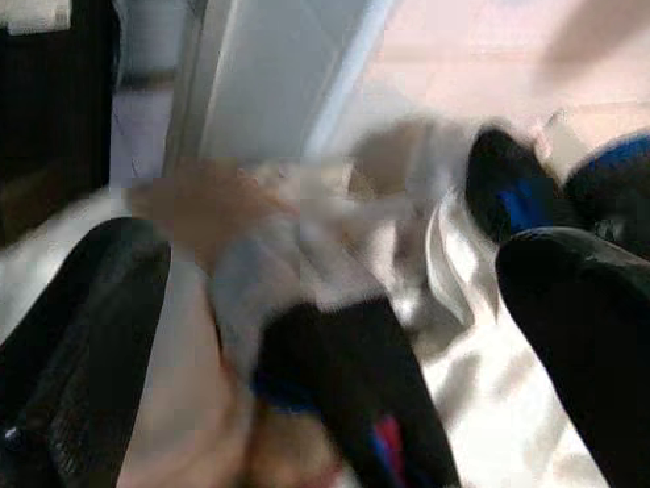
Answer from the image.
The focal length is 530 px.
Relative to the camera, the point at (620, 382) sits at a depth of 0.08 metres.
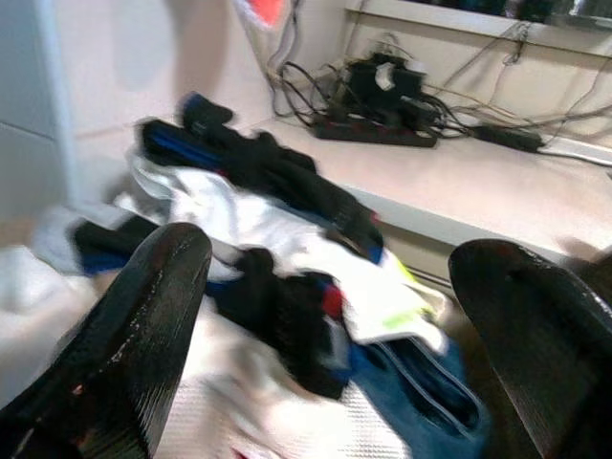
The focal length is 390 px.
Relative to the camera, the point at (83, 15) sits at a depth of 0.33 metres.
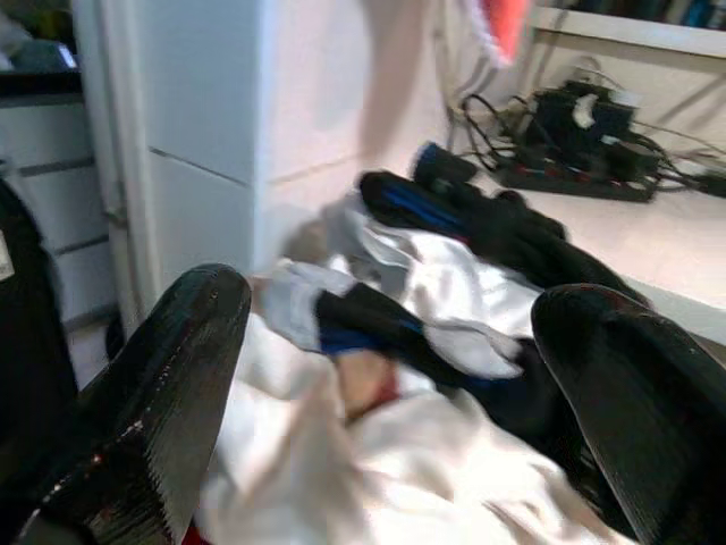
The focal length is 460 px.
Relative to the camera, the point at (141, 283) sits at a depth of 0.48 metres.
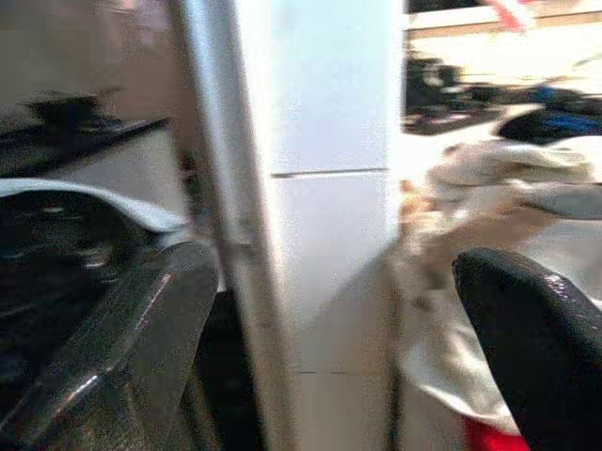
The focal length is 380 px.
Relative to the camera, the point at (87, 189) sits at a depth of 0.31 metres.
